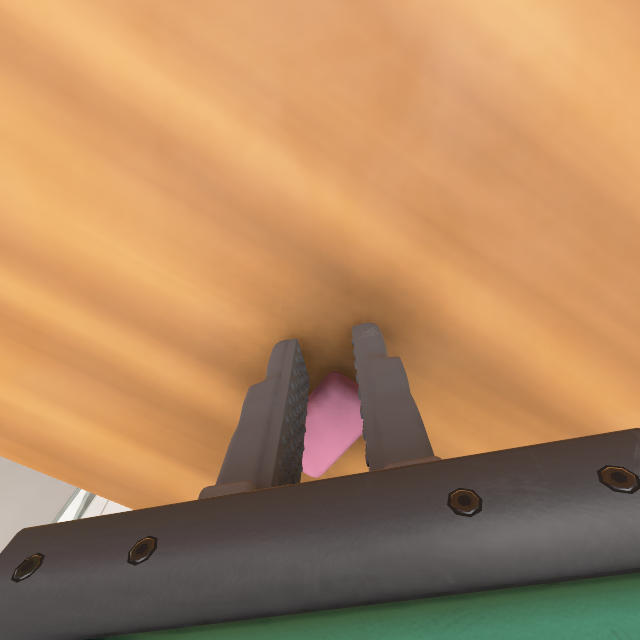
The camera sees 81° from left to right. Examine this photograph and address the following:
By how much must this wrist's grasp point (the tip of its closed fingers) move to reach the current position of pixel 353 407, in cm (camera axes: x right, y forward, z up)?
(1.0, 0.1, -2.2)

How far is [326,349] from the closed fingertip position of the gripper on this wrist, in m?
0.007

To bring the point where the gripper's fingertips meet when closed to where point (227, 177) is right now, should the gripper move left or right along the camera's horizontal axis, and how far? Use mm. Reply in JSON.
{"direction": "left", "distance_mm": 36}

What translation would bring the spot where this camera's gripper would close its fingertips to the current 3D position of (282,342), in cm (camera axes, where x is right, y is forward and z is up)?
(-1.9, -0.6, 0.5)

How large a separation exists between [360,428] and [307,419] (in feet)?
0.074

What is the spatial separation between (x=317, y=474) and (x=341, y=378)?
0.160 ft

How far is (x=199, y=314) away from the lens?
0.503 feet

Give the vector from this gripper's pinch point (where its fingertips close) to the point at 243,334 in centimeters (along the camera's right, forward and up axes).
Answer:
(-3.6, 0.5, 0.7)

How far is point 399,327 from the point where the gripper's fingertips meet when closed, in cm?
3.0

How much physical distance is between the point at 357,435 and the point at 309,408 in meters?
0.024

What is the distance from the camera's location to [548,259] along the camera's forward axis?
0.461 feet

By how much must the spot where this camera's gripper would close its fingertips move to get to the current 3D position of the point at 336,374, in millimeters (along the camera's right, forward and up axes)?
(3, 4, -9)

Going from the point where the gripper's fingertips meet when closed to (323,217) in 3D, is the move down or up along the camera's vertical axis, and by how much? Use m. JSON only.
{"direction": "up", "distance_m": 0.051}

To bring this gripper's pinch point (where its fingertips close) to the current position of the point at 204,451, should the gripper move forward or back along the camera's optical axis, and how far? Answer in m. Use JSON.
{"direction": "forward", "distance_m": 0.032}

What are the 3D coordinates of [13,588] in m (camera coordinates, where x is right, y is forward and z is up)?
(-0.048, 0.059, -0.042)

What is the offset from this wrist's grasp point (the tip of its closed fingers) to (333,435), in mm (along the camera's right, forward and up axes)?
(2, 8, -36)

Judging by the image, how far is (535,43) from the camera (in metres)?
0.114

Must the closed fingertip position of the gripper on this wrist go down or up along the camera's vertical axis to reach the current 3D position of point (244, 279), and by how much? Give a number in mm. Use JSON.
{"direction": "up", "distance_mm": 29}

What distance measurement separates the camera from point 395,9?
111 mm

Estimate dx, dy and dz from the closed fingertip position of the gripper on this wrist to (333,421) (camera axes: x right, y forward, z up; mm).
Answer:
(2, 5, -29)
